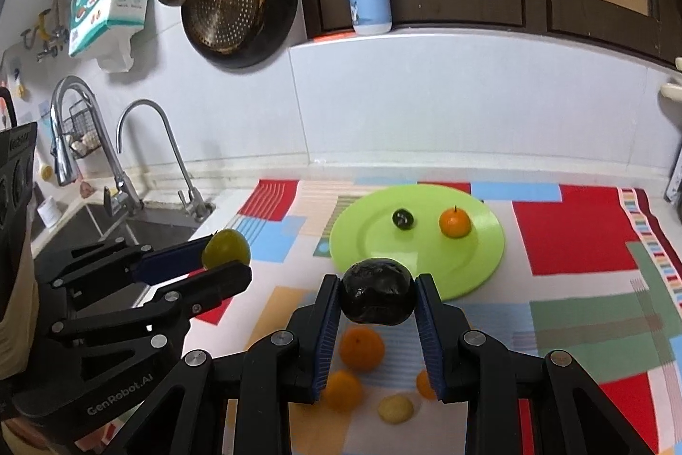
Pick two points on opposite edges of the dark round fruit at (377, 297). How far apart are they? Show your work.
Actual size ≈ 2.7 cm
Opposite edges: (376, 324), (380, 258)
Size in pixels = √((380 − 376)² + (324 − 258)²) = 66 px
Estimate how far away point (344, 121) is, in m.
0.458
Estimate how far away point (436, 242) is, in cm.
37.0
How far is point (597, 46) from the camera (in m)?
0.337
